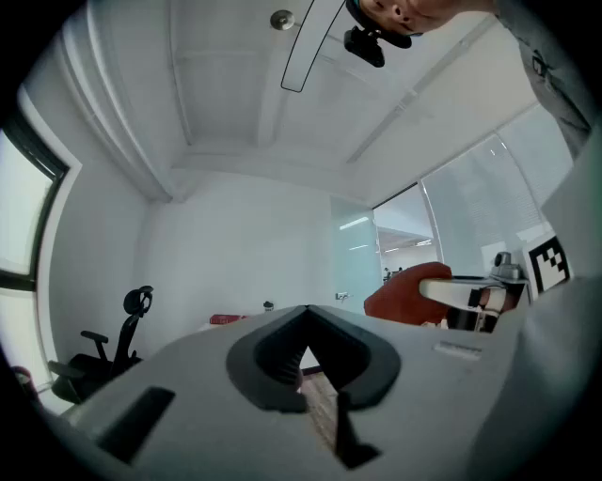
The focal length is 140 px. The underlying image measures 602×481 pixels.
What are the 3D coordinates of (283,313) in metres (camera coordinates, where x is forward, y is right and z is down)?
(0.098, -0.015, 0.055)

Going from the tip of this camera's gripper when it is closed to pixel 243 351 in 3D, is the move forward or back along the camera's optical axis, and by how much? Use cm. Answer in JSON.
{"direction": "back", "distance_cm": 6.0}

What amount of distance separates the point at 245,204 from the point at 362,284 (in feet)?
5.97

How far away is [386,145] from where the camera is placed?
5.985 ft

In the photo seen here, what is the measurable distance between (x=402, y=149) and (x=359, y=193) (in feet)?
3.15

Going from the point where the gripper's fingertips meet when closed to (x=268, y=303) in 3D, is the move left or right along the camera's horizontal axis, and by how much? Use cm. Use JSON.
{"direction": "left", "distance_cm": 35.9}

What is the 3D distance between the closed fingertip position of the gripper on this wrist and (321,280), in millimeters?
1607

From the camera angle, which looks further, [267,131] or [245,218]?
[267,131]

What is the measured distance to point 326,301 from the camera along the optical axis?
159.7 cm

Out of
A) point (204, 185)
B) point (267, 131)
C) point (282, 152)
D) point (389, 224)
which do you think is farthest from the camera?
point (389, 224)

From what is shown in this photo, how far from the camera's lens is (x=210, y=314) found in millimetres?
1204

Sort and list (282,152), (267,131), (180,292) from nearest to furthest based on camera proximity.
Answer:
(180,292), (267,131), (282,152)

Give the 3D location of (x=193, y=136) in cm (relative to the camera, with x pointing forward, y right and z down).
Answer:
(164.1, -177.7, -166.4)

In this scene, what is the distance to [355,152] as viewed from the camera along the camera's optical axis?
7.525 feet

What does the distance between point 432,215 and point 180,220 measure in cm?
300.7

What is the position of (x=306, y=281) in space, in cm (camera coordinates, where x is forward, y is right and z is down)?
(158.7, 3.1, 48.3)

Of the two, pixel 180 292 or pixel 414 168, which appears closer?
pixel 180 292

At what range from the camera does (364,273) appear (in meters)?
1.84

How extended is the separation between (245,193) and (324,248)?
1.18m

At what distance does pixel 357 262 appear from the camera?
185.5 centimetres

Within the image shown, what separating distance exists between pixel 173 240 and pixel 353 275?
220.1 cm

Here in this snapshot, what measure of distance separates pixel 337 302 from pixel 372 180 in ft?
6.43

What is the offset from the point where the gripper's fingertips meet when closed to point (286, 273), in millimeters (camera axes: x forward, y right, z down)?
(1432, -197, 331)

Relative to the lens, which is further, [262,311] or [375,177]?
[375,177]

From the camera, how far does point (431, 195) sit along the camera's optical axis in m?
1.39

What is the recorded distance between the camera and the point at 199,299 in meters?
1.21

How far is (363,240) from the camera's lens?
197.4 centimetres
